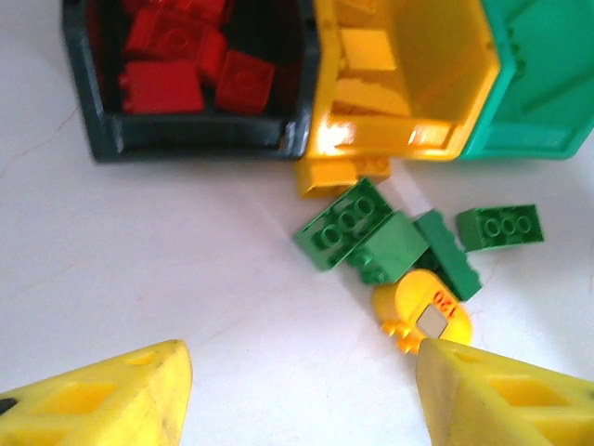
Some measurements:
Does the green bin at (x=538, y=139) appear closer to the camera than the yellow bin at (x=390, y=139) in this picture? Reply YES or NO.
NO

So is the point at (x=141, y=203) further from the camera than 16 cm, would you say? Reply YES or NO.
YES

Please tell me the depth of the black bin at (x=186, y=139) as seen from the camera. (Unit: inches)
Close to 8.1 in.

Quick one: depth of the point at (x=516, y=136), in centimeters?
It's about 27.6 cm away.

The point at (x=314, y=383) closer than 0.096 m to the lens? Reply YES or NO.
NO

